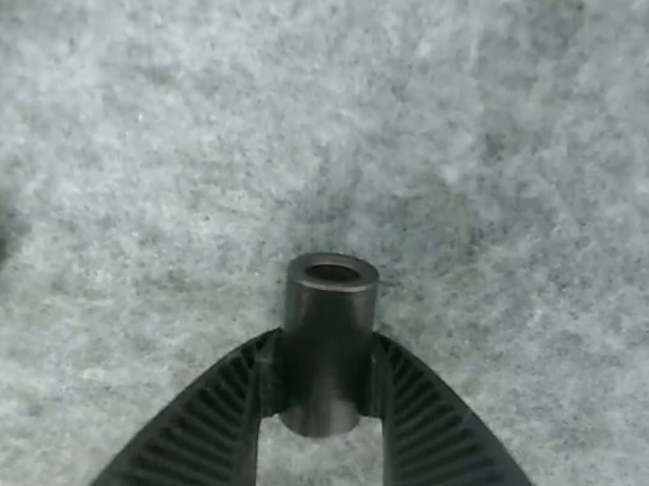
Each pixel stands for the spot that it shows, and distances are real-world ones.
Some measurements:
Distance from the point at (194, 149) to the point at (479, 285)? Approximately 7.2 cm
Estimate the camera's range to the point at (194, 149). Approximately 12.4 cm
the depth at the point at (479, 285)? Approximately 12.7 cm
